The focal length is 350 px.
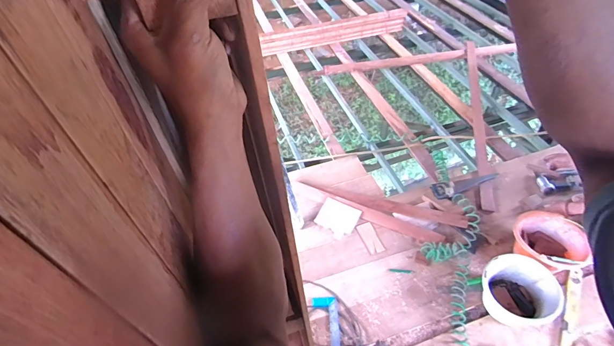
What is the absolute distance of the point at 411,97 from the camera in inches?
100.23

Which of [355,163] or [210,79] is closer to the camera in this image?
[210,79]

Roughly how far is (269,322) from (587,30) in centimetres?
33.7

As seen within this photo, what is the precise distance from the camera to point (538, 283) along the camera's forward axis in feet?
4.453

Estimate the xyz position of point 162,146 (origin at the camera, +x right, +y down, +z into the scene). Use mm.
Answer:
(-146, -26, 352)

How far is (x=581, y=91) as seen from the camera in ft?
0.838

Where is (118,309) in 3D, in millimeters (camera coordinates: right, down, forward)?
(-96, 70, 177)

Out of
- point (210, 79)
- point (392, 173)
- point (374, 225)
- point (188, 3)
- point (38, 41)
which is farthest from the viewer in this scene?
point (392, 173)

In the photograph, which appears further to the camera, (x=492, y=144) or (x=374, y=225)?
(x=492, y=144)

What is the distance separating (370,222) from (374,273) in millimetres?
291

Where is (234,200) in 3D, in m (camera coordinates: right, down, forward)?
(-0.063, 0.024, 0.301)

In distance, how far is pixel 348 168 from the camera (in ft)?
6.954

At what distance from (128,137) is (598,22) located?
1.076 ft

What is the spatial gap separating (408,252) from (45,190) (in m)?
1.671

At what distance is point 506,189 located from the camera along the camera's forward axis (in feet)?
6.198

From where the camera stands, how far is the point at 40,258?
129 mm

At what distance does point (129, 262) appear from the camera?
0.669 feet

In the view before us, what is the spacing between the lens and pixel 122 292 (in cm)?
18.6

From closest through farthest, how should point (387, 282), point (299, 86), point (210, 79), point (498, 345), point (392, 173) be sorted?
point (210, 79)
point (498, 345)
point (387, 282)
point (392, 173)
point (299, 86)

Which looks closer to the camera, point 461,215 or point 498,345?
point 498,345

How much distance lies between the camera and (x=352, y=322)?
145.0 cm

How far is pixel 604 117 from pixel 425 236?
5.022 feet

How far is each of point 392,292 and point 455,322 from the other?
0.270m
